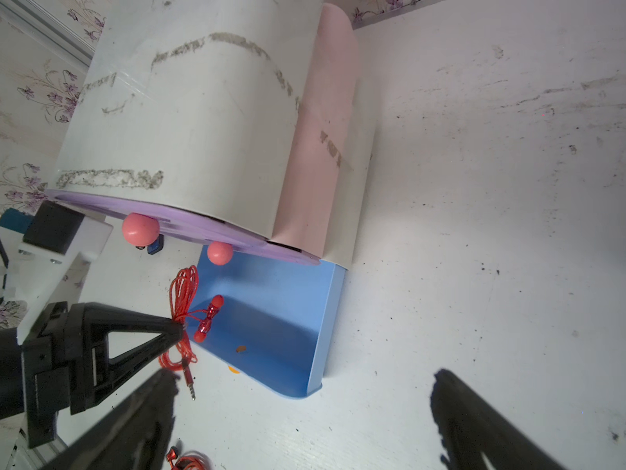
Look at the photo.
Which is nearer in depth, the spot at (31, 116) or the spot at (358, 163)?
spot at (358, 163)
Distance from the spot at (283, 33) to the spot at (31, 116)? [millimeters] Digits only.
690
What's the camera's distance to the spot at (309, 221)? [millimeters] Digits only.
203
Which is closer to where the photo was taken from, the spot at (110, 80) or the spot at (580, 436)?
spot at (110, 80)
If you measured straight from the spot at (580, 436) to the spot at (309, 221) with a ruler, what would you get? [millimeters] Digits only.
246
What distance separates the spot at (283, 33) from the camera? [millimeters] Digits only.
148
The spot at (415, 88) is how far from the camera? [millimeters] Digits only.
334
